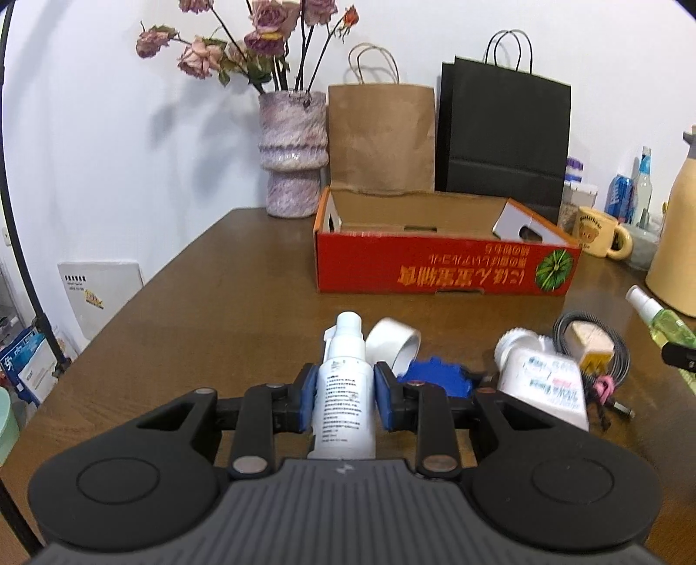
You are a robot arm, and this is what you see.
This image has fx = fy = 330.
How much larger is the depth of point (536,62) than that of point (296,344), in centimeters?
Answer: 21.5
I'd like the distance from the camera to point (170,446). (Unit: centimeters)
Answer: 5.9
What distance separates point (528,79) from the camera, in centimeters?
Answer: 44.0
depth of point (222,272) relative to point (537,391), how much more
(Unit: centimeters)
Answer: 23.4
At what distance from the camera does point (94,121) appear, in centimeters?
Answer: 59.3
